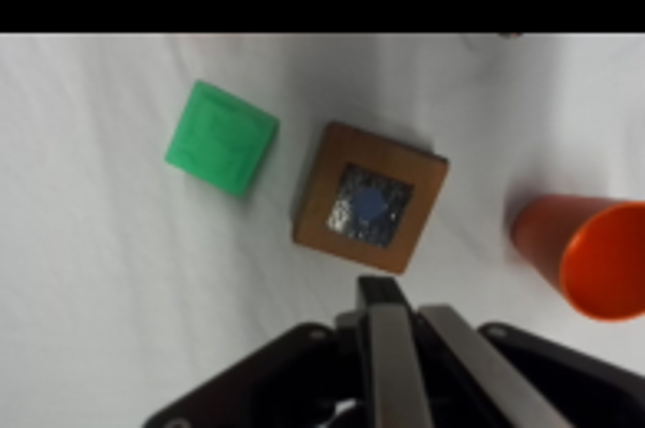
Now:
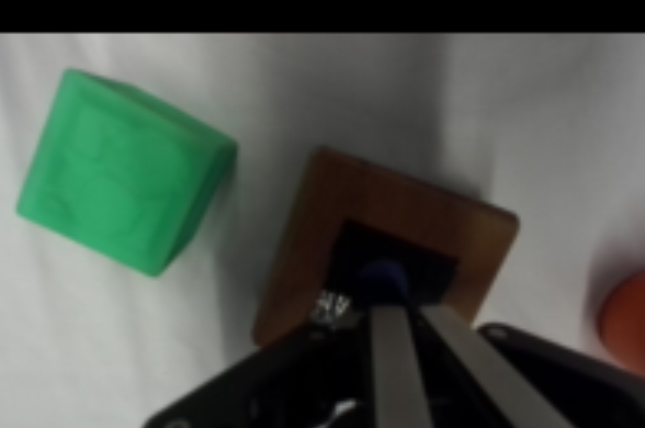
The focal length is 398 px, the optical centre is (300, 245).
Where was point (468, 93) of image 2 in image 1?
[422, 85]
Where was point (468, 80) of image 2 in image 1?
[422, 77]
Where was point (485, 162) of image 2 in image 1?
[434, 129]
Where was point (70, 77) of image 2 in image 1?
[198, 84]
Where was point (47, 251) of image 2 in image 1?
[158, 192]
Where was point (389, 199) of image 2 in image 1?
[372, 150]
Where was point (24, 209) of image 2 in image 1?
[169, 158]
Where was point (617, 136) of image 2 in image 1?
[517, 110]
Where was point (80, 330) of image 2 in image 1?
[177, 244]
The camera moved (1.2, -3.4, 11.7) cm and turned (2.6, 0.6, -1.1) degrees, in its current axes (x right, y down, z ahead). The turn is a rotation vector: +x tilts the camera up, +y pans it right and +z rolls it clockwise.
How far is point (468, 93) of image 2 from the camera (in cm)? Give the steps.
In image 1: (422, 85)
Lens distortion: small
With the camera's turn undone = (422, 85) rotated by (-2.6, -0.6, 1.1) degrees = (418, 108)
Parallax in x = 418 - 468 = -50 px
Pixels from centre = 418 - 300 = 118 px
Depth = (focal length * move right - pixels from centre * move ahead) / parallax = (398 * 1.2 - 118 * 11.7) / (-50) = (477.6 - 1380.6) / (-50) = -903 / (-50) = 18.1 cm
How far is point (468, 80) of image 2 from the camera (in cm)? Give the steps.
In image 1: (422, 77)
Lens distortion: small
With the camera's turn undone = (422, 77) rotated by (-2.6, -0.6, 1.1) degrees = (418, 101)
Parallax in x = 418 - 468 = -50 px
Pixels from centre = 418 - 300 = 118 px
Depth = (focal length * move right - pixels from centre * move ahead) / parallax = (398 * 1.2 - 118 * 11.7) / (-50) = (477.6 - 1380.6) / (-50) = -903 / (-50) = 18.1 cm
